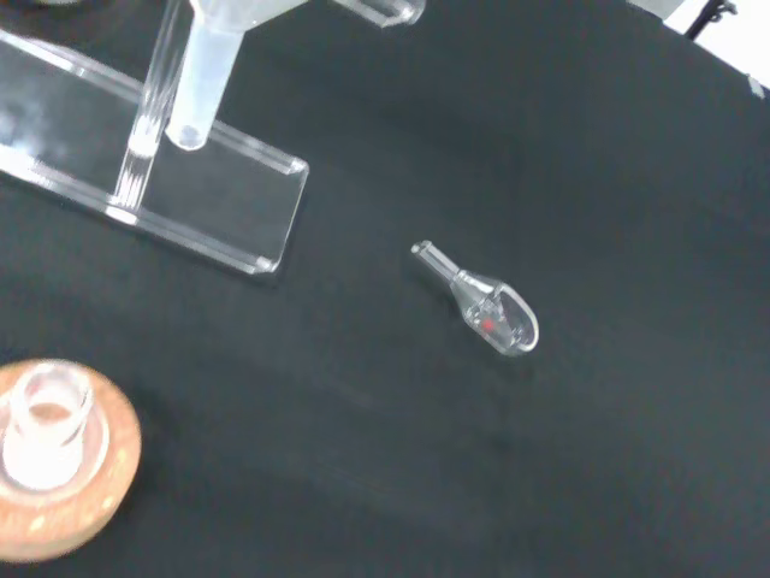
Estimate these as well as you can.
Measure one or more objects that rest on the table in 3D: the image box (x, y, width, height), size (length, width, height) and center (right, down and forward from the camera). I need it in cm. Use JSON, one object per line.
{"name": "clear glass flask", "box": [411, 241, 128, 115], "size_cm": [10.4, 3.1, 2.4], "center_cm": [6.2, 0.6, 50.3]}

